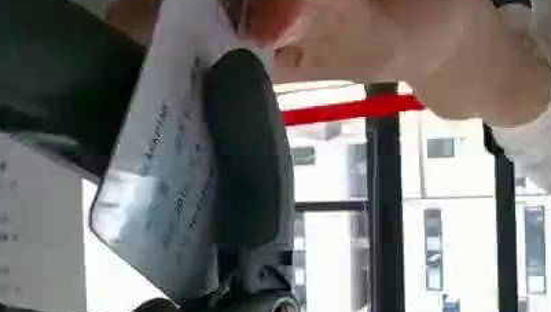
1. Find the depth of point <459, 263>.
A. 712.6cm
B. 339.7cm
B. 339.7cm
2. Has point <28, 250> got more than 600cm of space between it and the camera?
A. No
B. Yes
A. No
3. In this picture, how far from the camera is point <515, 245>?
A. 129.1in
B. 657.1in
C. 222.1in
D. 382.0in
A. 129.1in
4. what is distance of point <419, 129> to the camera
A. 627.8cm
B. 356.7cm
B. 356.7cm
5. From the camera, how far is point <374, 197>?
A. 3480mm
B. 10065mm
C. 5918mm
A. 3480mm
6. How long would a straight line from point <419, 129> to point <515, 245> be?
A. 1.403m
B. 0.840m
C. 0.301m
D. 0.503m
B. 0.840m
